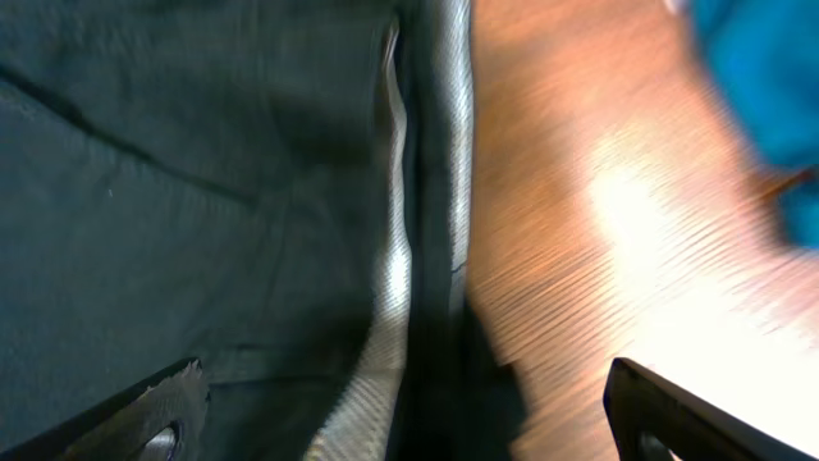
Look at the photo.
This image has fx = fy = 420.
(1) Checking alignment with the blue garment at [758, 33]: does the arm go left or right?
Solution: right
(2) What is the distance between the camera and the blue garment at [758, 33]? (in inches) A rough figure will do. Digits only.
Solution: 8
